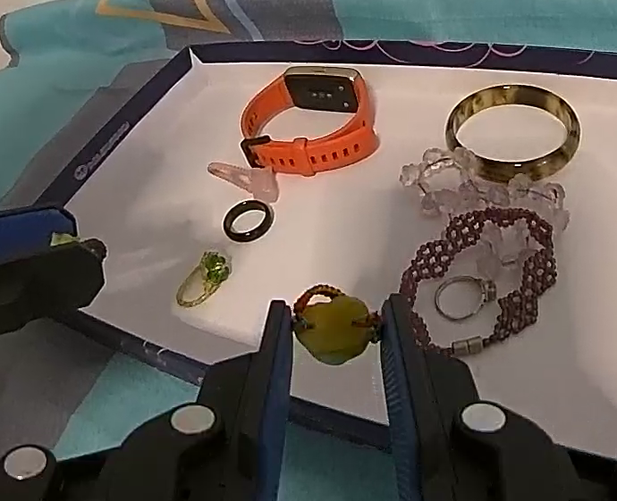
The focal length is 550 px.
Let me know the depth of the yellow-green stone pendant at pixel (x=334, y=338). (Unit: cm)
About 12.2 centimeters.

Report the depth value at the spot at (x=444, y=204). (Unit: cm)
The spot at (x=444, y=204) sits about 21.6 centimeters away.

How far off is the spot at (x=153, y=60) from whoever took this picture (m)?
I'd estimate 0.392 meters.

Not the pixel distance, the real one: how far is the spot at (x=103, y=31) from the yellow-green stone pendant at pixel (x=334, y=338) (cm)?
About 43.8 centimeters, straight-line.

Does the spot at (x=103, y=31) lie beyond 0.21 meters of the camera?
Yes.

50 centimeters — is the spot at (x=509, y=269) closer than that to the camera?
Yes.

